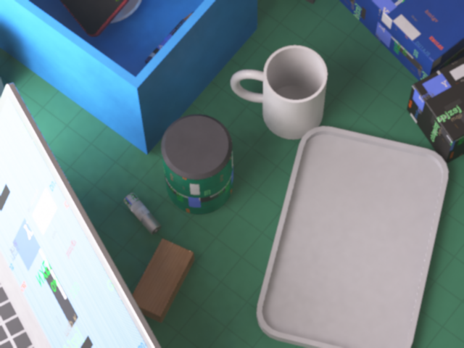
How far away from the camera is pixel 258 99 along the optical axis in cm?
163.4

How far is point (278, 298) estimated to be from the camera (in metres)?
1.57

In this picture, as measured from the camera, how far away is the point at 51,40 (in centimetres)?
154.3

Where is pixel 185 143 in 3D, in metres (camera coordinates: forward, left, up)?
(1.523, 0.048, 0.031)

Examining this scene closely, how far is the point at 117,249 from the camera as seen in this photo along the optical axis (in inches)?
62.85

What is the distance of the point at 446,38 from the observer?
5.302 ft

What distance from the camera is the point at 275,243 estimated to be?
5.195ft

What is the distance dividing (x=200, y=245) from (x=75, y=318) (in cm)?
18.7

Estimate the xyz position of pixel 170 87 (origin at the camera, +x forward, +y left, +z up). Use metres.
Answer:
(1.566, 0.065, 0.092)

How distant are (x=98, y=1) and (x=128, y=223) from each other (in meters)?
0.25

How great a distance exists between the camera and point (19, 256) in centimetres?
154.0

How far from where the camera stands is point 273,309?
156.5 cm

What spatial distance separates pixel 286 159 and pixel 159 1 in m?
0.24

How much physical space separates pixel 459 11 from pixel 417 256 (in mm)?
277

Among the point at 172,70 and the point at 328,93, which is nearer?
the point at 172,70

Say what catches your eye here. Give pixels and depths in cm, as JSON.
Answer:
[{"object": "block", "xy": [162, 279], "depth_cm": 155.7}, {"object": "mug", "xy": [291, 83], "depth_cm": 165.9}]
